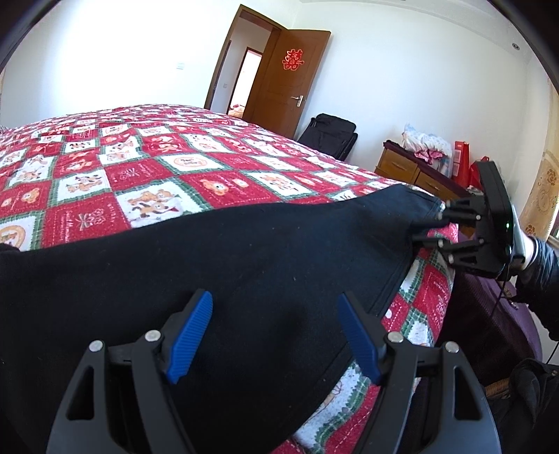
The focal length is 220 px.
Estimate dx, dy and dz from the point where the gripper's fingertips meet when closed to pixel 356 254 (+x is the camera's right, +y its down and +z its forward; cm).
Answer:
(8.3, -1.9, 7.0)

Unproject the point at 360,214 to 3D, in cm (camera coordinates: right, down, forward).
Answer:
(11.2, -3.0, 25.7)

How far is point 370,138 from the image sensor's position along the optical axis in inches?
75.03

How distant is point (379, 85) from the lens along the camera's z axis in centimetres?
162.5

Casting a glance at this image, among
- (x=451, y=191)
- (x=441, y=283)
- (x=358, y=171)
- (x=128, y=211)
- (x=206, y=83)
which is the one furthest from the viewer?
(x=206, y=83)

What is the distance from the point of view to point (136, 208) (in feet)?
0.57

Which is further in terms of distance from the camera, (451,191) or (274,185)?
(451,191)

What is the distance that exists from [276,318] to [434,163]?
1.82m

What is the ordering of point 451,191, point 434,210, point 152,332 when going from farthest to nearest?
1. point 451,191
2. point 434,210
3. point 152,332

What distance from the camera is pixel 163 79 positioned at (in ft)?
5.07

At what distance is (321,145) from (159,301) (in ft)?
7.66

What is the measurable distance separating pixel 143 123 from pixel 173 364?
66.1cm

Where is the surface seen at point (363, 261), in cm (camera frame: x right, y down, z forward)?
(8.9, 2.3, 19.7)

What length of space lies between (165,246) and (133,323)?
56mm

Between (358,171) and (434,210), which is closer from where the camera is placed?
(434,210)

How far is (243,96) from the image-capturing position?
3872mm

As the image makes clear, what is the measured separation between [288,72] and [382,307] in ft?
9.55

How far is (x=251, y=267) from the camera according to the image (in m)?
0.14

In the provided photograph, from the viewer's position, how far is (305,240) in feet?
0.61

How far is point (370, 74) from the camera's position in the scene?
1.63 metres

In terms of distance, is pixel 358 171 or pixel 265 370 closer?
pixel 265 370

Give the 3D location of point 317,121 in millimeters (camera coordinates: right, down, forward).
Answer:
(514, -1364, 2192)

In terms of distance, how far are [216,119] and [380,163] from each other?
123.5 centimetres

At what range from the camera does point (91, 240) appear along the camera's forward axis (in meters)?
0.10

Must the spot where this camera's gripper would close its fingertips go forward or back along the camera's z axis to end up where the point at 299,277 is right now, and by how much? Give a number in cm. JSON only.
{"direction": "forward", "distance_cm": 2.4}

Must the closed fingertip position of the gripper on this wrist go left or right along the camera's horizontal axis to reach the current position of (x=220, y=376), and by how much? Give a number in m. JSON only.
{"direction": "left", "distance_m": 0.026}

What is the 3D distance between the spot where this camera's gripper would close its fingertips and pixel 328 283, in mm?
53
